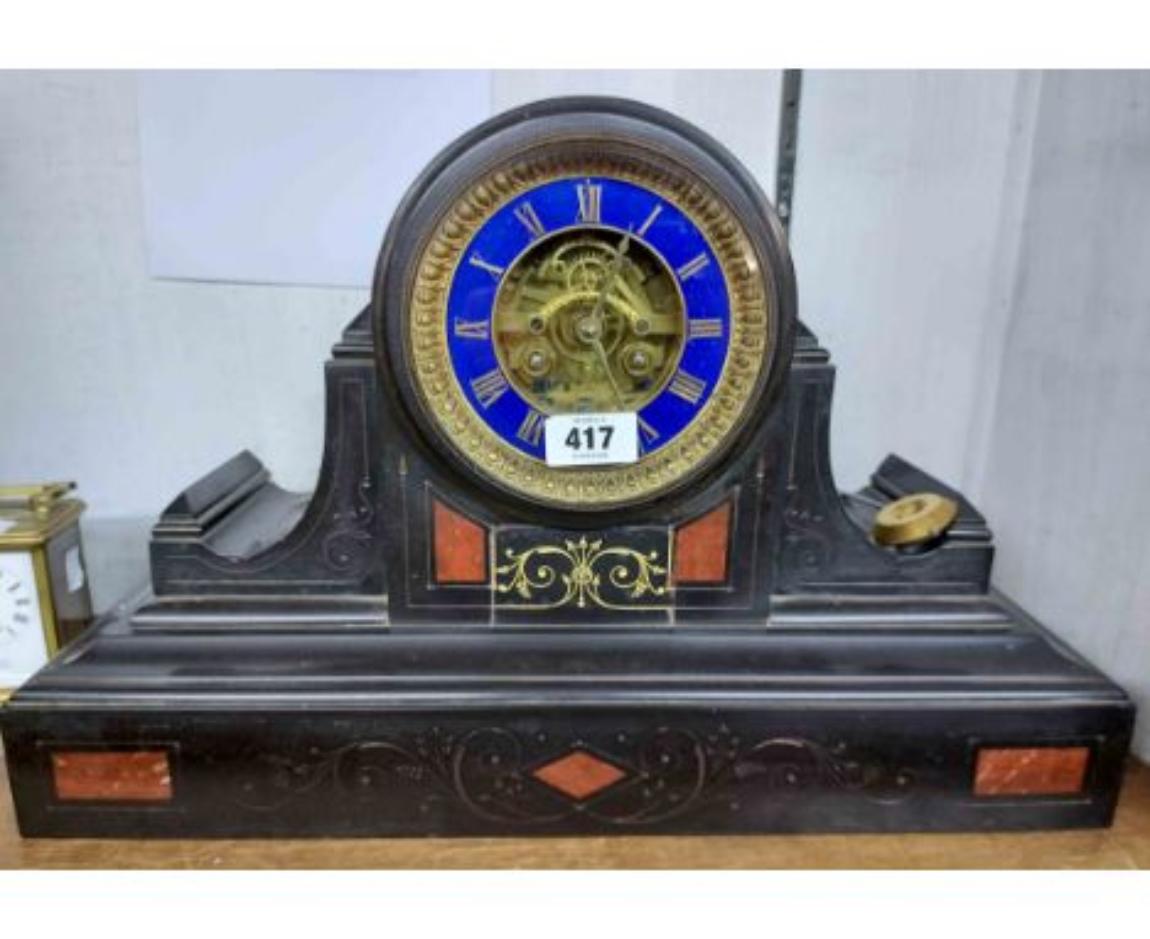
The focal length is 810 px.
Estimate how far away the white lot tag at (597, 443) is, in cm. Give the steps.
Endpoints: (544, 442), (639, 437)
Actual span ≈ 4.0 cm
Apparent span = √((639 - 544)² + (442 - 437)²) = 95 px
Distance = focal length × actual span / apparent span = 810 × 4.0 / 95 = 34.1 cm
